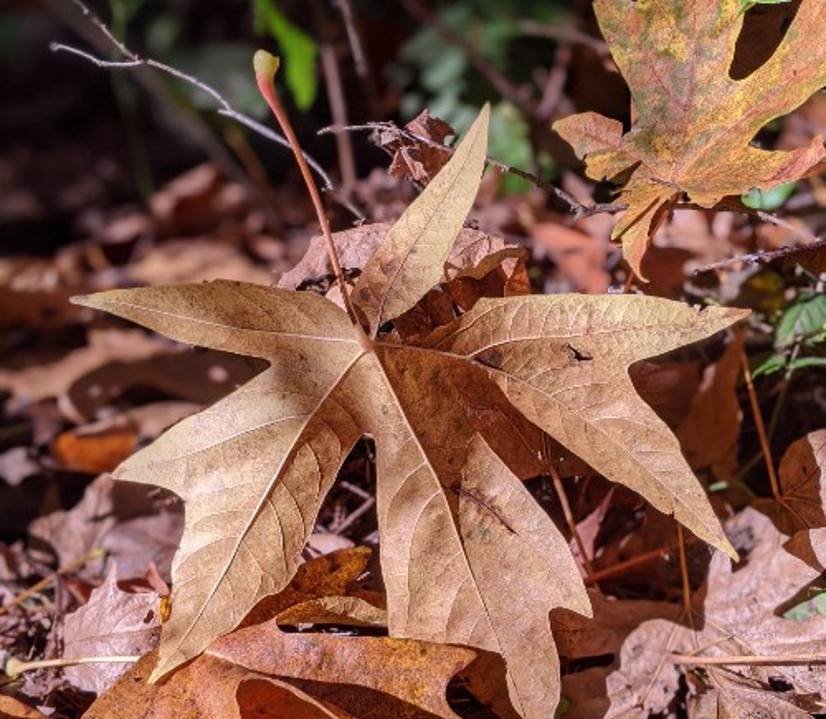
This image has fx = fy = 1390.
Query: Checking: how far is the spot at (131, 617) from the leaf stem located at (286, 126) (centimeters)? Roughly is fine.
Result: About 16 cm apart.
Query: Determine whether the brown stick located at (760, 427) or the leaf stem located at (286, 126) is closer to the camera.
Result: The closer one is the leaf stem.
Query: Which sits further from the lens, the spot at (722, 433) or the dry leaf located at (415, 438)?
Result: The spot at (722, 433), I'd say.
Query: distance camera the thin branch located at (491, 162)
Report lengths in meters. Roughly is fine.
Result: The depth is 0.44 m.
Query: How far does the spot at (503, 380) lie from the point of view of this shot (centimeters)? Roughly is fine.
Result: It's 41 cm away.
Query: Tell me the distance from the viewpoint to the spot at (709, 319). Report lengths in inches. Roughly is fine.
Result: Around 15 in.
